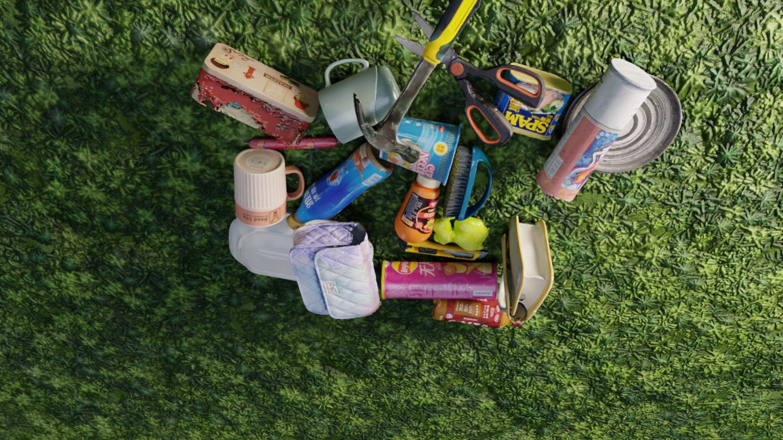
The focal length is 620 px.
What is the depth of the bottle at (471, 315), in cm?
120.2
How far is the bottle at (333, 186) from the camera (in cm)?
102.3
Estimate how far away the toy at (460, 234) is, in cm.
109.3
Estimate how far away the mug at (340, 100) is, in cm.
89.9
